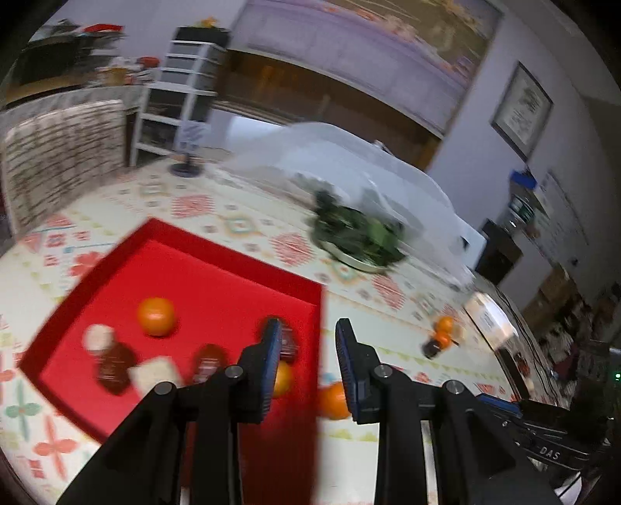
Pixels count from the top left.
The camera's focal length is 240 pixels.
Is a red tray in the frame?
Yes
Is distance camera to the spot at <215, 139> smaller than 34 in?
No
